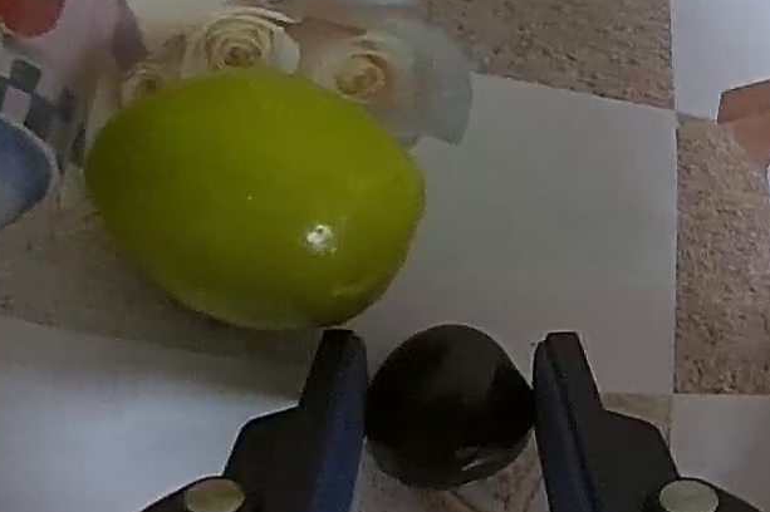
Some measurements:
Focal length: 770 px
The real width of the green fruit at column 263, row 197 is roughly 5.0 centimetres.
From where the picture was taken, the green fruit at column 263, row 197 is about 10.6 centimetres away.
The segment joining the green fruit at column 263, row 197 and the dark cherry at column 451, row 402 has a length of 4.2 centimetres.
